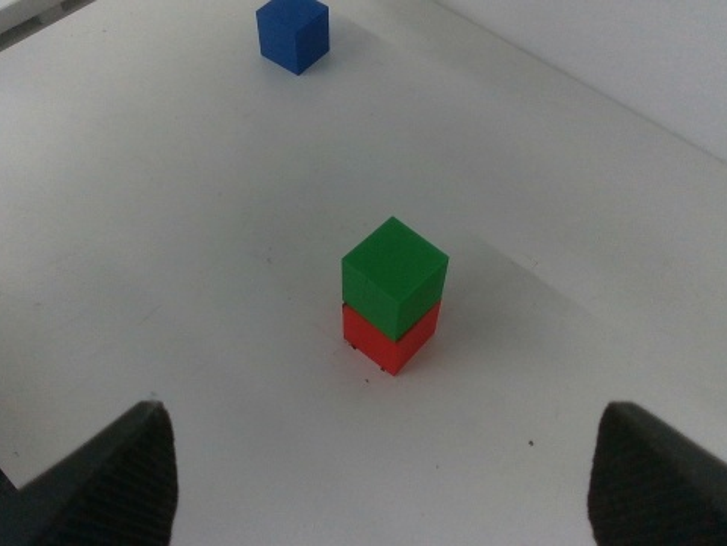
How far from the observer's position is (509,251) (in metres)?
0.568

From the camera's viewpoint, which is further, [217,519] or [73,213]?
[73,213]

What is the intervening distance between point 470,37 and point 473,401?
393 mm

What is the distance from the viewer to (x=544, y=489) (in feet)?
1.530

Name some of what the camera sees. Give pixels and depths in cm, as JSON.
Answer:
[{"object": "green cube", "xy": [393, 270], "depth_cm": 42.5}]

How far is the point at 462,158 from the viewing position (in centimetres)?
62.0

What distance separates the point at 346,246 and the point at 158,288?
0.155m

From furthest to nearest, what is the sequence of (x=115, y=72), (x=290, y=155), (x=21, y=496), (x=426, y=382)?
1. (x=115, y=72)
2. (x=290, y=155)
3. (x=426, y=382)
4. (x=21, y=496)

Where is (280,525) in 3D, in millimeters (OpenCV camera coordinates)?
(-54, 165, 450)

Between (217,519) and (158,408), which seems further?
(217,519)

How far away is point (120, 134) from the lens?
2.058ft

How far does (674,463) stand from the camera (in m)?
0.094

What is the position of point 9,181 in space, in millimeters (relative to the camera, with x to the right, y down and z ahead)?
(-310, -80, 596)

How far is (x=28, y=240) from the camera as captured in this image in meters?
0.564

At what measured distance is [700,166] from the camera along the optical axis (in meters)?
0.620

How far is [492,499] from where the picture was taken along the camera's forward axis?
1.515 feet

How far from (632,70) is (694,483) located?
2.017 feet

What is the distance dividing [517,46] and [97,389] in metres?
0.511
